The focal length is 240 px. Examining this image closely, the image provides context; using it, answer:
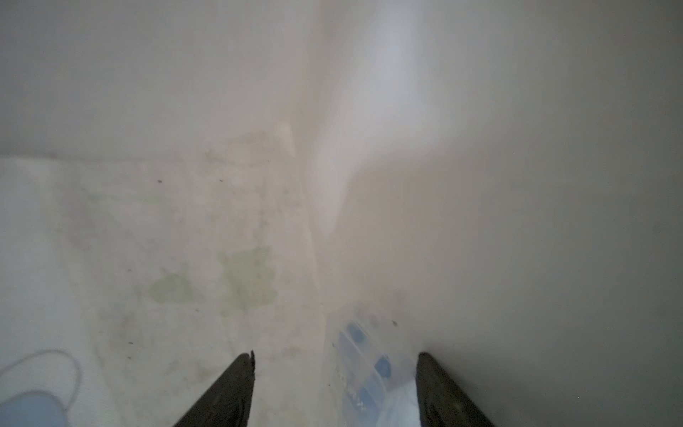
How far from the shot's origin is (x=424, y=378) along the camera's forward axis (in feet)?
0.27

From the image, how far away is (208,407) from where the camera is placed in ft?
0.21

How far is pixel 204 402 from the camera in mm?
67

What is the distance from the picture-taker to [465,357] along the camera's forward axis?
83 mm

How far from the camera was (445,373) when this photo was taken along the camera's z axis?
0.08m

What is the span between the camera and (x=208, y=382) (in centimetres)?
15.0
